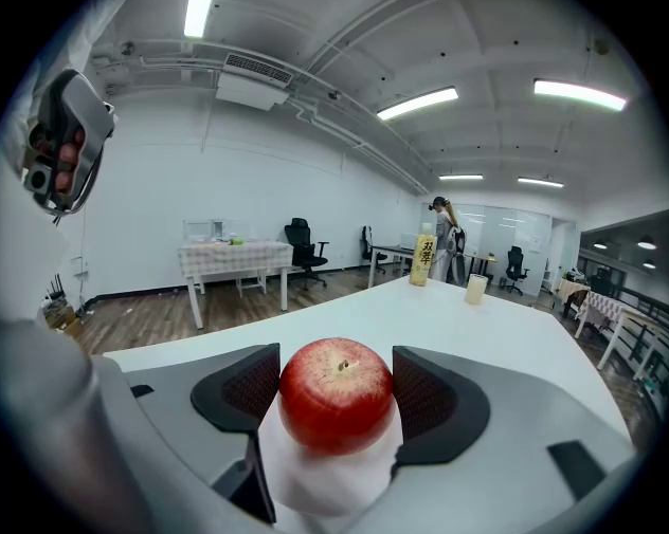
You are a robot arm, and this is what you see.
From the look of it, point 288,155 is 2.30 metres from the camera.
From the look of it, point 313,329 is 0.23 metres from the camera.
From the look of it, point 259,212 is 2.28 metres from the camera.
From the look of it, point 395,205 is 4.47 metres from the camera.
From the look of it, point 283,288 is 1.71 metres from the camera.
From the look of it, point 375,179 is 3.70 metres from the camera.
Along the camera's viewing axis, point 300,162 is 2.46 metres out.
The distance from point 259,212 to point 375,179 is 2.95 metres.
